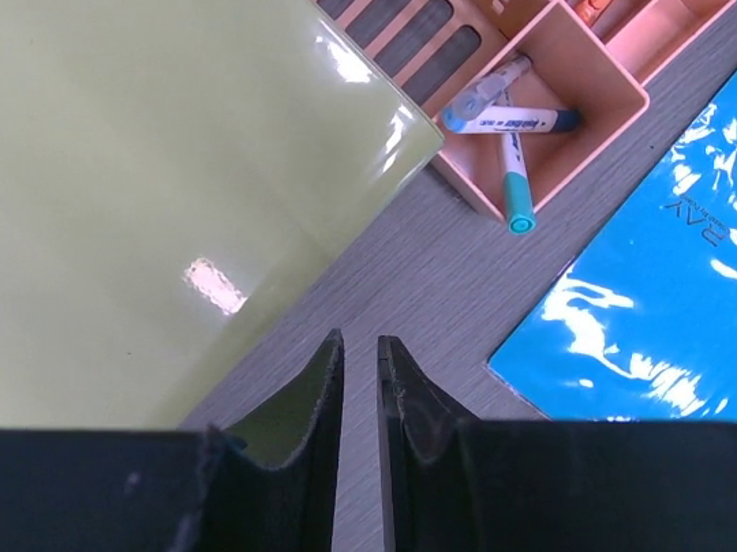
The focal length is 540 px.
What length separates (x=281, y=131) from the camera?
0.473 feet

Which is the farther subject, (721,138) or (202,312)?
(721,138)

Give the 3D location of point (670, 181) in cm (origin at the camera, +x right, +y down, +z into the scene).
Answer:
(18.2, -5.7, 31.7)

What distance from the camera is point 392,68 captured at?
0.32 m

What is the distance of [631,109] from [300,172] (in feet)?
0.56

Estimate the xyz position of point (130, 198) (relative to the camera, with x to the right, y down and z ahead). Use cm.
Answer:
(-6.5, -2.1, 14.7)

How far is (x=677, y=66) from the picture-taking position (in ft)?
1.01

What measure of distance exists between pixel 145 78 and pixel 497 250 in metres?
0.24

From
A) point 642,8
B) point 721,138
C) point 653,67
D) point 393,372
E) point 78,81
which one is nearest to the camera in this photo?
point 393,372

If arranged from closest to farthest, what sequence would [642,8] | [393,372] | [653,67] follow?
[393,372]
[642,8]
[653,67]

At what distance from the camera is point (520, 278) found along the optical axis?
0.34m

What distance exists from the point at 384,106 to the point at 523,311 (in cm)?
22.7

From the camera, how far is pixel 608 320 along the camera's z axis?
332mm

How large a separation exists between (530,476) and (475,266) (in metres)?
0.31

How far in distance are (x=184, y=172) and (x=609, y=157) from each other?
0.871ft

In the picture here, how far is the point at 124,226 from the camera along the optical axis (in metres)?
0.15

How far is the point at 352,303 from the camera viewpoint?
0.34m

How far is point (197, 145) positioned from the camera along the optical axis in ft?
0.47

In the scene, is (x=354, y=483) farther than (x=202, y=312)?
Yes

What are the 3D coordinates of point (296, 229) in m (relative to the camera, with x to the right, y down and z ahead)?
(-0.020, -0.013, 0.151)

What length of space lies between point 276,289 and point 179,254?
29 mm

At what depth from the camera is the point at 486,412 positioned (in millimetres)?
352

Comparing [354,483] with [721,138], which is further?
[354,483]
